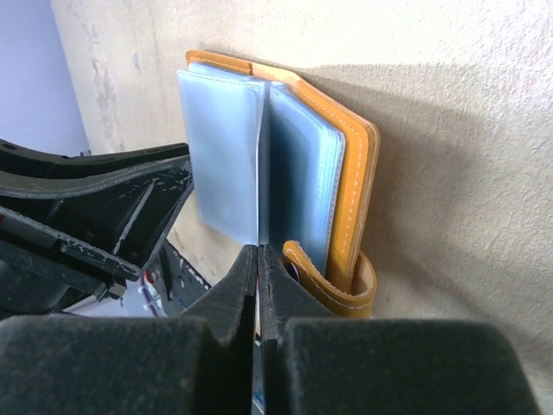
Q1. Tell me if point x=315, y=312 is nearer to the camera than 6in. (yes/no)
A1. Yes.

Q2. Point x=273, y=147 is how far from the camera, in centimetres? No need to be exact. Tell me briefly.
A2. The range from the camera to point x=273, y=147 is 16cm.

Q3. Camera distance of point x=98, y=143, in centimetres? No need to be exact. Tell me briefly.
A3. Point x=98, y=143 has a depth from the camera of 54cm.

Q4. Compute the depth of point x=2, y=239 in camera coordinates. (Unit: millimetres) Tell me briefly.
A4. The range from the camera to point x=2, y=239 is 181mm.

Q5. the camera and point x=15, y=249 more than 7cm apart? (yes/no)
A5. Yes.

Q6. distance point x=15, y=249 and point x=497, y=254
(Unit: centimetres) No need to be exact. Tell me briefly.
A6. A string stretched from point x=15, y=249 to point x=497, y=254 would measure 21cm.

